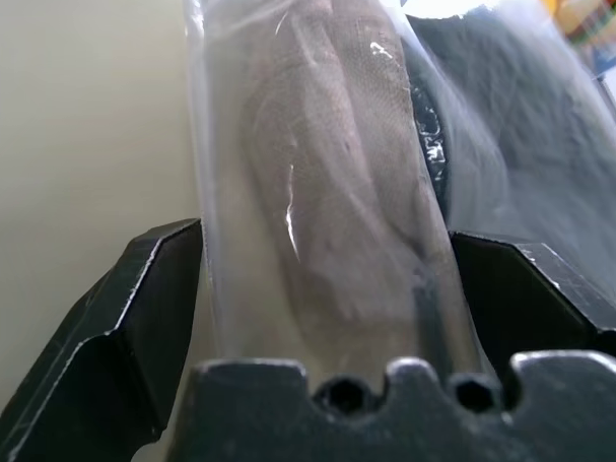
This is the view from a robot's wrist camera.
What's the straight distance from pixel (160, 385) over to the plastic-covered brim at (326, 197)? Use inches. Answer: 2.0 inches.
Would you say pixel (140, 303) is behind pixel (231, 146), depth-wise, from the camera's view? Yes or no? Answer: No.
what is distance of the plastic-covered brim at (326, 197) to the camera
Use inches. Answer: 3.7 inches.
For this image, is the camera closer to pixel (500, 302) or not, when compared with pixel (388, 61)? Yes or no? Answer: Yes.
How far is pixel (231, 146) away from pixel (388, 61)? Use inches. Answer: 1.9 inches.
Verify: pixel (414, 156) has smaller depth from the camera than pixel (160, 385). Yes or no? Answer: No.
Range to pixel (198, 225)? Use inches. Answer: 3.9 inches.
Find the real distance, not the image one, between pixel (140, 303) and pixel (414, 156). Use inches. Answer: 2.8 inches.
